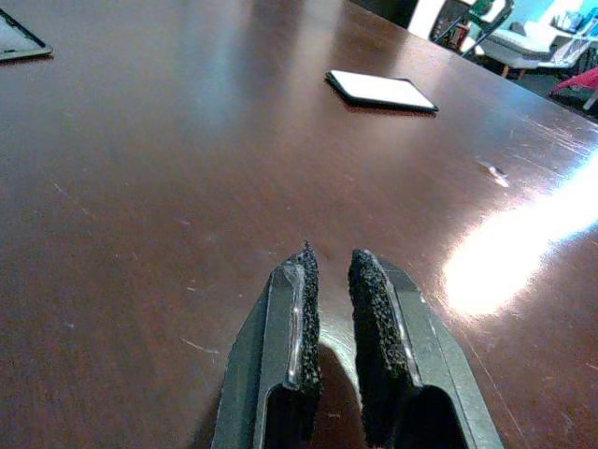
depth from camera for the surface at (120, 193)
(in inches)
6.1 inches

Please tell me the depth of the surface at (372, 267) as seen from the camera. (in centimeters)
9.5 centimeters

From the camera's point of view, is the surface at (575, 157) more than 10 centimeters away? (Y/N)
Y

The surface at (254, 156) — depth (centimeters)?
20.3 centimeters

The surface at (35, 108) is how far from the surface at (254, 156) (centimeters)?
11.1 centimeters

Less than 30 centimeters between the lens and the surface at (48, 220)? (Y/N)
Y

